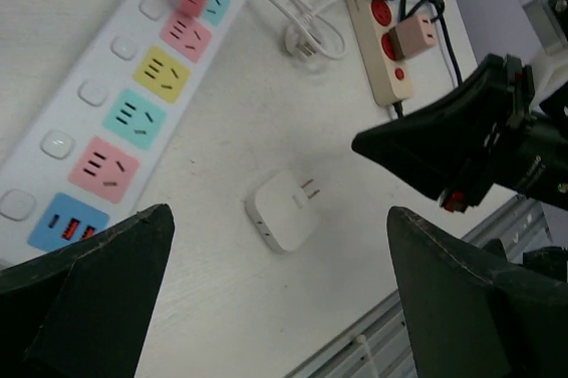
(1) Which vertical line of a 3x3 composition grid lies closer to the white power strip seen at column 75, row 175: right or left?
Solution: Left.
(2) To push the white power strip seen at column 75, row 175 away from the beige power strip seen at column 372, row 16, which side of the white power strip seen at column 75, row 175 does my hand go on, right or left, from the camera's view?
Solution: Right.
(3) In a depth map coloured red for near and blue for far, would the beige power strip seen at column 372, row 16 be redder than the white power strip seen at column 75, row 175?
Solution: No.
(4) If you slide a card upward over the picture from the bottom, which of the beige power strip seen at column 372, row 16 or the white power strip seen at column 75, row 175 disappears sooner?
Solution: The white power strip.
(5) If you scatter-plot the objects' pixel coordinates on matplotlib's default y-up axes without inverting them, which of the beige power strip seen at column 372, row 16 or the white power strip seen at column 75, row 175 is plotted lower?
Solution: The beige power strip.
